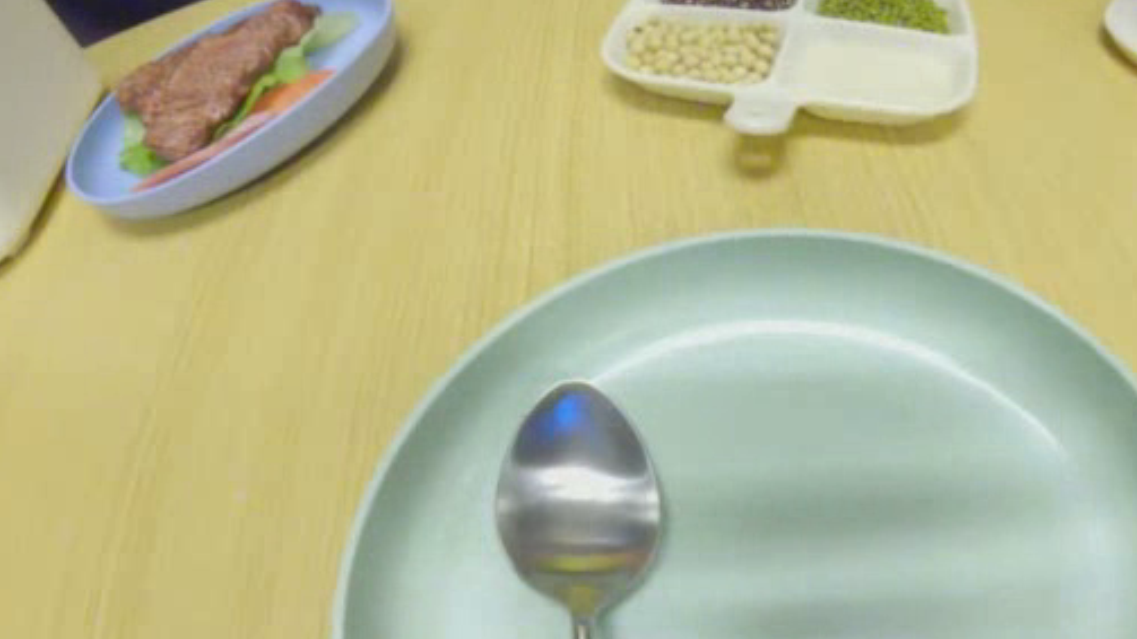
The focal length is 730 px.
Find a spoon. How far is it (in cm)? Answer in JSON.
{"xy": [575, 504], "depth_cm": 16.7}
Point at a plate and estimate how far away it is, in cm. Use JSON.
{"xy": [925, 599], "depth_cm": 15.2}
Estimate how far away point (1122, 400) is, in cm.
15.3
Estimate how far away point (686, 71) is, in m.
0.279
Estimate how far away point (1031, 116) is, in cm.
25.8
